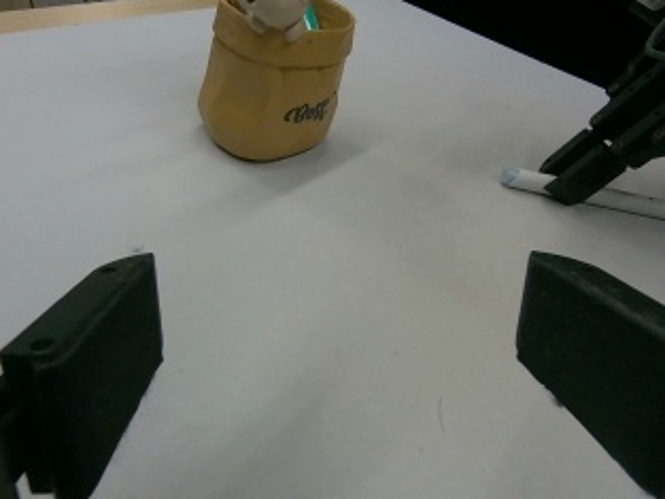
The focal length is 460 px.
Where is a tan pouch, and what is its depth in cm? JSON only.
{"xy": [268, 100], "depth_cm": 24.7}
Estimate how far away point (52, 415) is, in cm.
6.3
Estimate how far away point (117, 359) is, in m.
0.078
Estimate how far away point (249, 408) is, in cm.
16.5
